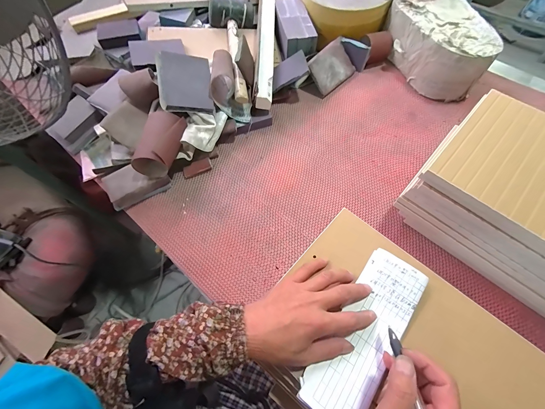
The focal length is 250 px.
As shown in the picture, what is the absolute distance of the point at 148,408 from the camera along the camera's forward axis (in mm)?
304

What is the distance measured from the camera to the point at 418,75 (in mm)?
600

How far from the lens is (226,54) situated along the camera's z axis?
1.783 ft

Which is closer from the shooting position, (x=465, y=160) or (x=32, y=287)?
(x=465, y=160)

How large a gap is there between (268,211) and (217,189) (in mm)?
121

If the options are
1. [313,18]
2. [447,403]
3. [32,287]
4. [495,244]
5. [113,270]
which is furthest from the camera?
[113,270]

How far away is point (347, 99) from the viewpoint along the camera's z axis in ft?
2.033

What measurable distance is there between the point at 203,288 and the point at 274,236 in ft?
0.521

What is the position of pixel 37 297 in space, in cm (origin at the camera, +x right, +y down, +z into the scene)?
(-73.1, 28.9, 77.2)

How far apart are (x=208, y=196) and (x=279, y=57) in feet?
1.343

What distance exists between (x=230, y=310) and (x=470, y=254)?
0.407m

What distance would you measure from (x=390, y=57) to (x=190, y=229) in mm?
667

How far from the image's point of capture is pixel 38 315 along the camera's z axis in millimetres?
789

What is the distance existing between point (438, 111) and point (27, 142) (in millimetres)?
1480

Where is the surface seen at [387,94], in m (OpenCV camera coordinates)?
(0.289, -0.275, 0.624)

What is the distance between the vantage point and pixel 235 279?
0.447m

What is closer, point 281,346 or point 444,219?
point 281,346

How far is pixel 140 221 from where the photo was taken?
499 mm

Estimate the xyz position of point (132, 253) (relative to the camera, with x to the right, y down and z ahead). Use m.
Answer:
(-0.633, 0.222, 1.123)

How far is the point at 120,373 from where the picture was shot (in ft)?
0.868

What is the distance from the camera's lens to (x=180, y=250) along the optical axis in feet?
1.565

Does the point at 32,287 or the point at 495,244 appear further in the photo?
the point at 32,287

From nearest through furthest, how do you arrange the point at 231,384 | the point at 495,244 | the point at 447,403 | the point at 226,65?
1. the point at 447,403
2. the point at 495,244
3. the point at 231,384
4. the point at 226,65
